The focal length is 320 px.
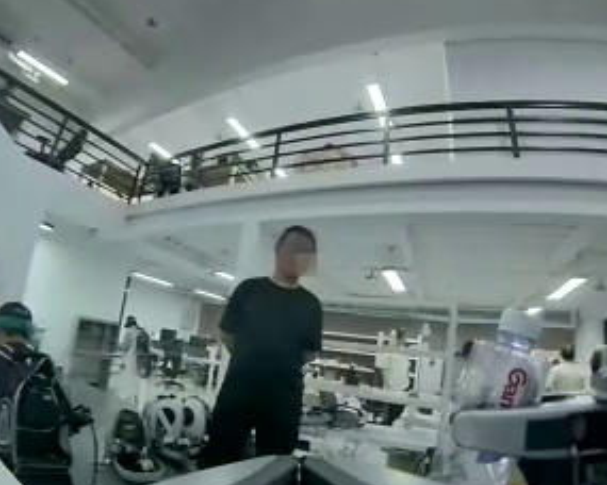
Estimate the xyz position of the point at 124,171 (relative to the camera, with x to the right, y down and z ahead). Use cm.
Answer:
(-281.4, -120.1, 474.8)

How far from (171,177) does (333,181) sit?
287.6 centimetres

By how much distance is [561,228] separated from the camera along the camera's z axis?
10.061 ft

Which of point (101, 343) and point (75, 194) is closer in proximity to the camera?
point (75, 194)

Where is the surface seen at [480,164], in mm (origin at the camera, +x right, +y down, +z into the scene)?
(1584, -737, 2727)

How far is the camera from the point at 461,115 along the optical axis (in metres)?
3.35

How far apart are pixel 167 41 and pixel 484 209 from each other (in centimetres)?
596.3

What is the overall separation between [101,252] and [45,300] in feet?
4.49

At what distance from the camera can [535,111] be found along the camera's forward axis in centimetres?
301.3

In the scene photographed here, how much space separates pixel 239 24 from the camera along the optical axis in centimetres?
483.3

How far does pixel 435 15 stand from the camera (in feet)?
11.86

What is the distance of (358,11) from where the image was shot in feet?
13.20

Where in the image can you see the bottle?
(505, 383)

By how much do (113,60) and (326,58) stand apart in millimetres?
4337

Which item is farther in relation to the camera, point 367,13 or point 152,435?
point 367,13

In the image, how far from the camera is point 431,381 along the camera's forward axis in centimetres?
637.5

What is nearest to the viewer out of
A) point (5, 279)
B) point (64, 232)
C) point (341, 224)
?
point (5, 279)

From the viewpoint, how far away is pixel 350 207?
3.16 m
